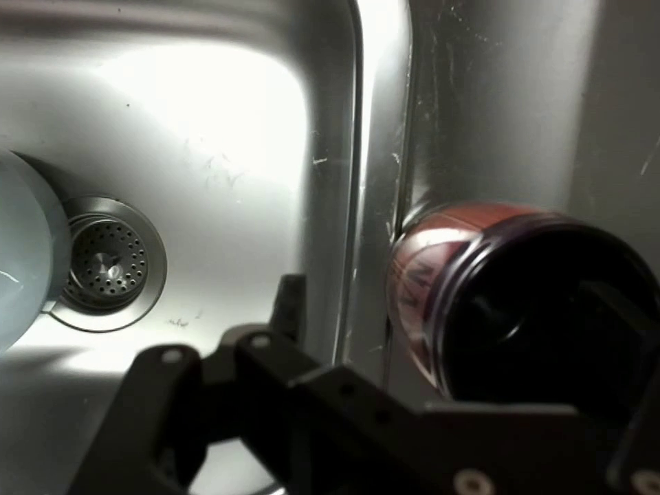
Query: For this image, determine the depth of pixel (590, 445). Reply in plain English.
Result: The depth is 0.088 m.
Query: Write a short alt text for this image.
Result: Black gripper above a metal sink holding a pale rounded item and a reddish container.
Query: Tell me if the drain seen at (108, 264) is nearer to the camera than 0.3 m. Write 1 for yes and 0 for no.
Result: 0
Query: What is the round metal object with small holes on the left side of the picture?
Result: It is a sink drain strainer.
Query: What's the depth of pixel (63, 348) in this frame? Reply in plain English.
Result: About 0.445 m.
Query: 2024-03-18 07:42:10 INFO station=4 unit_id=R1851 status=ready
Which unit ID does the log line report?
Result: R1851
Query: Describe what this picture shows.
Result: A black robotic gripper is seen over a stainless steel double sink, with a pale rounded item near a strainer on the left and a reddish cup-like container with a dark interior on the right.
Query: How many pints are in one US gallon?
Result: 8 pints
